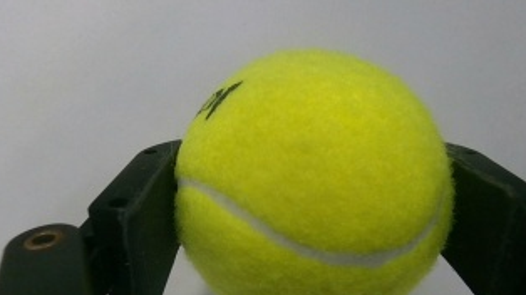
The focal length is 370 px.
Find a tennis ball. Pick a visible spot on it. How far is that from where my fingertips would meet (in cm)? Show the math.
Where the fingertips would meet: at (297, 182), depth ≈ 10.8 cm
Tennis ball: at (314, 196), depth ≈ 7.4 cm
Ahead = object depth - fingertip depth = 7.4 - 10.8 = -3.4 cm
Right of the fingertips ≈ 0.2 cm
Down from the fingertips ≈ 0.4 cm
Distance = √(ahead² + right² + down²) = √((-3.4)² + 0.2² + 0.4²) = 3.4 cm
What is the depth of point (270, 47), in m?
0.20
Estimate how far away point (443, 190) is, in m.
0.08
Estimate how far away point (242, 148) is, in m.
0.08
